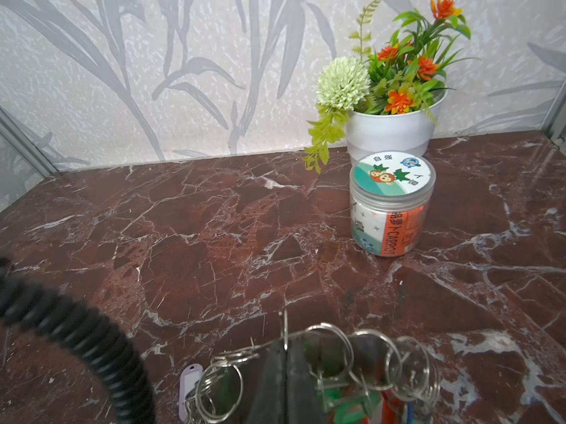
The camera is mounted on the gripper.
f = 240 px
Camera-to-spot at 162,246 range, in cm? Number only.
37.8
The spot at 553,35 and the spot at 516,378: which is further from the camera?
spot at 553,35
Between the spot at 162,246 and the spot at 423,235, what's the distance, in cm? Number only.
37.7
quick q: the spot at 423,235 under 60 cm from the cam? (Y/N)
Y
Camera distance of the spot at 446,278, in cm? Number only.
25.7
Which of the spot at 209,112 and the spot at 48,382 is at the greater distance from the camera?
spot at 209,112
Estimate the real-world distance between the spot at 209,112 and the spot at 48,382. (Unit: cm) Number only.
47.4
